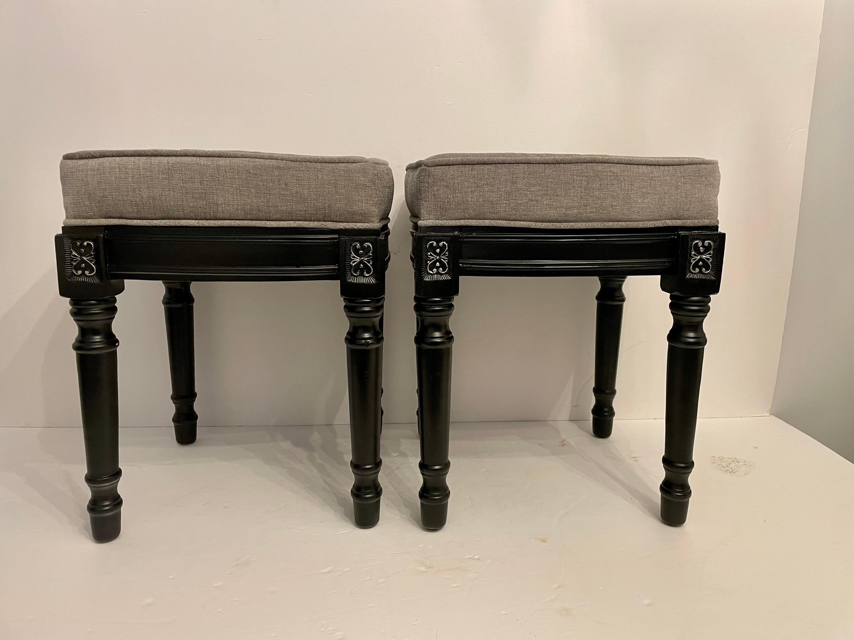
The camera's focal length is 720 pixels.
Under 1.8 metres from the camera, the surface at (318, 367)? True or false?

True.

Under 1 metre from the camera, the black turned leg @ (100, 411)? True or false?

True.

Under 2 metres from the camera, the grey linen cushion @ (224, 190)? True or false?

True.

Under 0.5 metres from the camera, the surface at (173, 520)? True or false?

False.

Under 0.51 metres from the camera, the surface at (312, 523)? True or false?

False.

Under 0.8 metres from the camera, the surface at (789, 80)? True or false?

False.

